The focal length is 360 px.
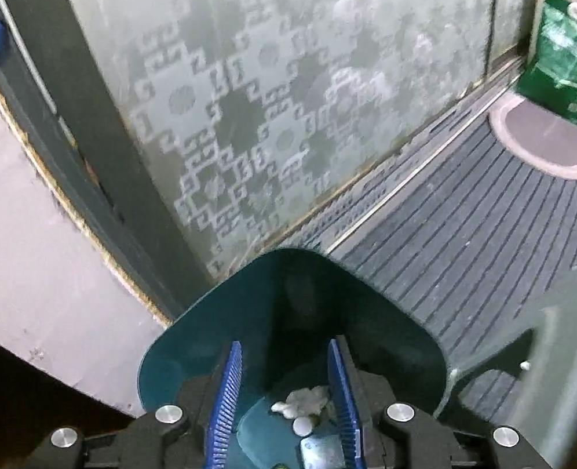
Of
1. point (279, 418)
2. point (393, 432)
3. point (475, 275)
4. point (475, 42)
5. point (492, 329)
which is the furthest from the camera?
point (475, 42)

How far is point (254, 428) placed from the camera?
0.482 m

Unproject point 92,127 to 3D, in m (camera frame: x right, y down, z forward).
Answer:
(-0.162, -0.091, 0.254)

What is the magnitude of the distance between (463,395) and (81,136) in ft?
2.001

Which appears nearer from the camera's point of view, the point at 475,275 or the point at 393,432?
the point at 393,432

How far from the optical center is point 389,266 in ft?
2.129

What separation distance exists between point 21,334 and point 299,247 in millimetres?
284

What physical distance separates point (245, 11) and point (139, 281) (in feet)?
0.992

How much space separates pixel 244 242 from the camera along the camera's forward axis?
1.612 ft

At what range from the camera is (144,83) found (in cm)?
27.4

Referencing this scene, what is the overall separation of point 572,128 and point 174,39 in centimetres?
122.4

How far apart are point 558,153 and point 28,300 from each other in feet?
3.896

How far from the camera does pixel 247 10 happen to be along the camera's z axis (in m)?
0.299

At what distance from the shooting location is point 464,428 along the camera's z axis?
0.445 m

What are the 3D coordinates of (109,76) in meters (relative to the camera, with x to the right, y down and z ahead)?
(-0.147, -0.133, 0.246)

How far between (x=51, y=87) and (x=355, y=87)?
0.394 m

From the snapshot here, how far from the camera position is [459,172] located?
30.91 inches

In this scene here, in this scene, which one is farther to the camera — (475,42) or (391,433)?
(475,42)

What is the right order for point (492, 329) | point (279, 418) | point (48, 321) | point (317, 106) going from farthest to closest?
point (492, 329), point (279, 418), point (317, 106), point (48, 321)

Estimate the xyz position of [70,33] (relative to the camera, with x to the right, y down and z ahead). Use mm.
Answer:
(-162, -154, 199)

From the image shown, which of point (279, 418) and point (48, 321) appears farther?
point (279, 418)

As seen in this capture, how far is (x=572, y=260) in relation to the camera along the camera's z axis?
58.6 cm

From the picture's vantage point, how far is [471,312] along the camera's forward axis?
565mm
